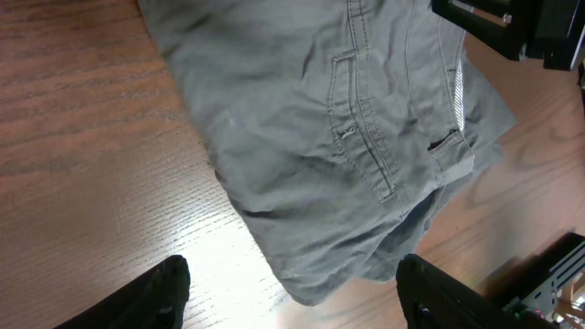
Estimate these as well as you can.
How far are the tips of the gripper jaws from the grey cloth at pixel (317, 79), in millimeters? Reply in plain English. Around 194 mm to the grey cloth.
